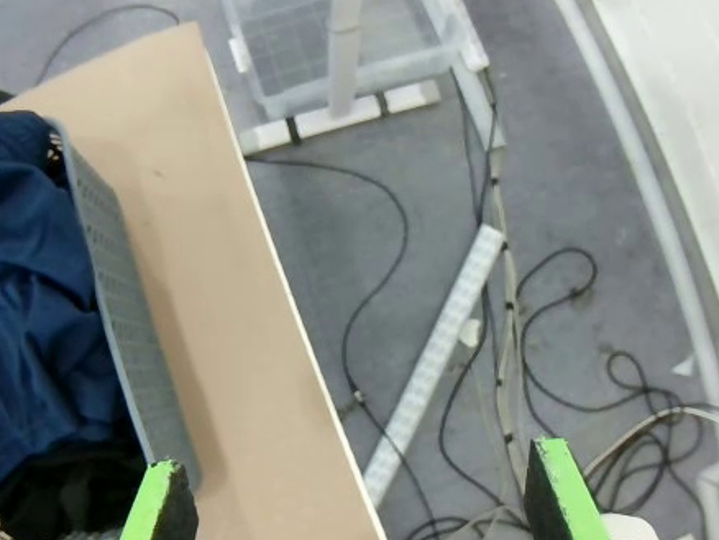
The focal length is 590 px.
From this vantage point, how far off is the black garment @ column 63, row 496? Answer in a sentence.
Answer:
Looking through the camera, the black garment @ column 63, row 496 is about 37.6 centimeters away.
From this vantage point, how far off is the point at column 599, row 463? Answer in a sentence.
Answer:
Looking through the camera, the point at column 599, row 463 is about 131.2 centimeters away.
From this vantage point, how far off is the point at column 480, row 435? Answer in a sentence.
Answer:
Looking through the camera, the point at column 480, row 435 is about 133.1 centimeters away.
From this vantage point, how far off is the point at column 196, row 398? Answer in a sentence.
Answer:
Looking through the camera, the point at column 196, row 398 is about 46.7 centimeters away.
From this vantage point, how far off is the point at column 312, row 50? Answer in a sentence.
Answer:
Looking through the camera, the point at column 312, row 50 is about 144.1 centimeters away.
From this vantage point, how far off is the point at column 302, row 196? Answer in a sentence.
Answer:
Looking through the camera, the point at column 302, row 196 is about 139.8 centimeters away.
